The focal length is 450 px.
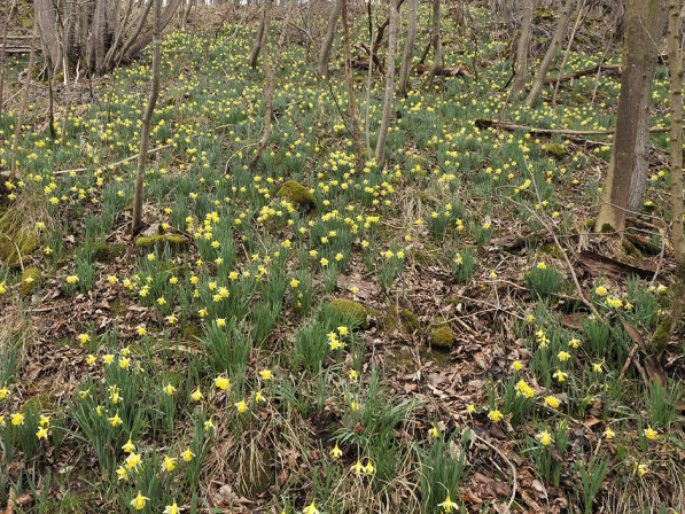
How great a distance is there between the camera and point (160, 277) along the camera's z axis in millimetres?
3150

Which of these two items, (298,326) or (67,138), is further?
(67,138)

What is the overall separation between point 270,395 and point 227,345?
14.9 inches

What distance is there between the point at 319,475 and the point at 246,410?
484 millimetres

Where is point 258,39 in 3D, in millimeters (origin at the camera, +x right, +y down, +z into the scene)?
(-2159, -5548, 11316)

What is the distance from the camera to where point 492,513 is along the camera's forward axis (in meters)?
2.07

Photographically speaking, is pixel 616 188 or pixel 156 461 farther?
pixel 616 188

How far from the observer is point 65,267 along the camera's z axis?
137 inches

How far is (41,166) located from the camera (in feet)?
15.4

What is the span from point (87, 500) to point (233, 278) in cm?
159

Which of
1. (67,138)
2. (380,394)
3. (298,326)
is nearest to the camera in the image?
(380,394)

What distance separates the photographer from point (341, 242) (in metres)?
3.93

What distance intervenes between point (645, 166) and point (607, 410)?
3.29m

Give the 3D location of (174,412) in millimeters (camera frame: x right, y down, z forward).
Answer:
(-889, 821, 2309)

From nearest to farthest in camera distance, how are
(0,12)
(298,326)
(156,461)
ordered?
(156,461) → (298,326) → (0,12)

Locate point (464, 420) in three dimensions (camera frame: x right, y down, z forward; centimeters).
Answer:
(65, 89, 249)

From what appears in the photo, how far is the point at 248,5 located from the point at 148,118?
22.2 metres

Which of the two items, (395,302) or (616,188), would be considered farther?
(616,188)

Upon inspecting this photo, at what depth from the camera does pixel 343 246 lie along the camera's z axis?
155 inches

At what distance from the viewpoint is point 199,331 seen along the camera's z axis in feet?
9.81

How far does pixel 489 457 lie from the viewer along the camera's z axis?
233 centimetres

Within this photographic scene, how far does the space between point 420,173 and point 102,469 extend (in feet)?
15.4

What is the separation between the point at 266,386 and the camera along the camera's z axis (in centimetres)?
250
